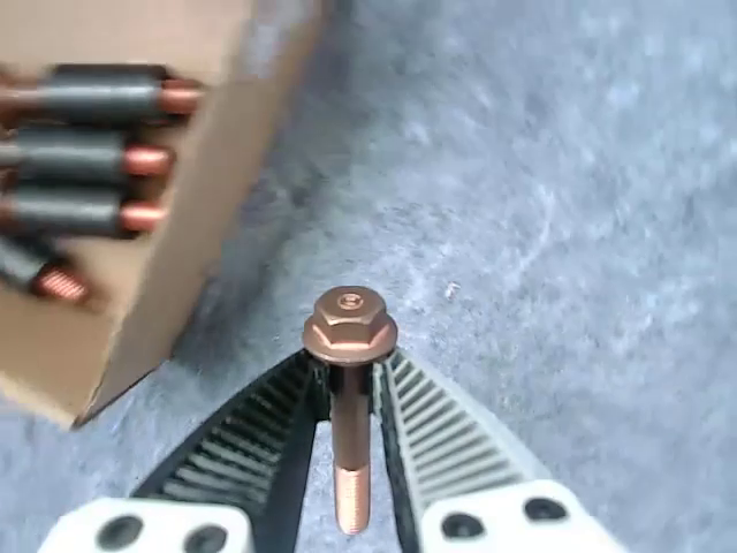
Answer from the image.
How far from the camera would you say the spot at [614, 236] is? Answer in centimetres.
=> 15.8 centimetres
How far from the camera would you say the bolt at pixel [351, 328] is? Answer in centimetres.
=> 11.2 centimetres
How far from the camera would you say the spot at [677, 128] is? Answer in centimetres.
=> 14.6 centimetres
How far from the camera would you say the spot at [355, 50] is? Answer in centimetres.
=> 15.2 centimetres
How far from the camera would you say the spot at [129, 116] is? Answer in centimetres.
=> 15.5 centimetres
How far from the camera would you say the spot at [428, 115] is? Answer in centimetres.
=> 15.5 centimetres
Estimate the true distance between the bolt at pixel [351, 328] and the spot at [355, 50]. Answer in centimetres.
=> 8.7 centimetres
